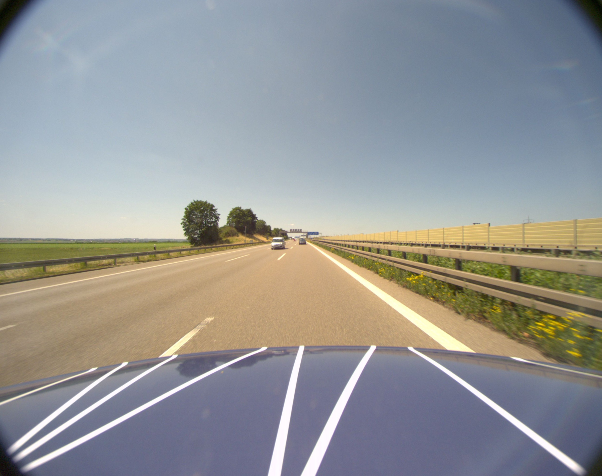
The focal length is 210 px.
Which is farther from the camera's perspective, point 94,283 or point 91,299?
point 94,283

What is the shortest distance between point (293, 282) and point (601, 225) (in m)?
30.9

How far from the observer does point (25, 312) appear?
5428 mm

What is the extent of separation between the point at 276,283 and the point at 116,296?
16.6 ft

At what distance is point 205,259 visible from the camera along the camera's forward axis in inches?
771

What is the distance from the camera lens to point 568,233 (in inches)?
876

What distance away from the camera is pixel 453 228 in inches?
1549

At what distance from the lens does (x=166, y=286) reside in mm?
7967

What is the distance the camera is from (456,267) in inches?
256

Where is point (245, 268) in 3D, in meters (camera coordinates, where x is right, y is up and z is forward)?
(-3.27, -1.64, 12.30)

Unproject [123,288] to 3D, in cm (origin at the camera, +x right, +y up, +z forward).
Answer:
(-675, -179, 797)

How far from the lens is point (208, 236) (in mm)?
57063

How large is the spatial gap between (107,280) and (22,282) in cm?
330

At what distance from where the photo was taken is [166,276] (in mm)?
10478

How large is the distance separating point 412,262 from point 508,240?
104 ft

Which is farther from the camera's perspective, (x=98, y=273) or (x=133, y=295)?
(x=98, y=273)

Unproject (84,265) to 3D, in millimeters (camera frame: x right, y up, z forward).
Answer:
(-13196, -1492, 12842)

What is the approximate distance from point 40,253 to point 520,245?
78.9 m

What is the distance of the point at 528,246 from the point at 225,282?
3595cm

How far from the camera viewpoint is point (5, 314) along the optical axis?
5263 millimetres

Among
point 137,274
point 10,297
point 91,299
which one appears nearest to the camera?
point 91,299

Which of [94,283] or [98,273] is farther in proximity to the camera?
[98,273]

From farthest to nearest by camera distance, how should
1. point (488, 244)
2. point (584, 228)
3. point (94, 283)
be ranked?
point (488, 244)
point (584, 228)
point (94, 283)
